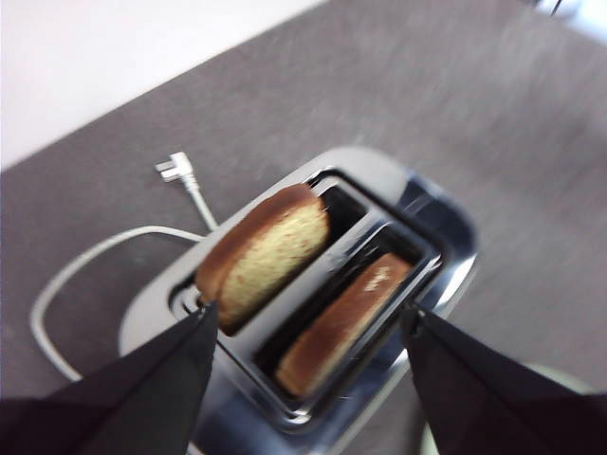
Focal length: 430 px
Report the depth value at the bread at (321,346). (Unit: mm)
253
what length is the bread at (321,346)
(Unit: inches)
4.5
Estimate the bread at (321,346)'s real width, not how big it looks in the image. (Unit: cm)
2.6
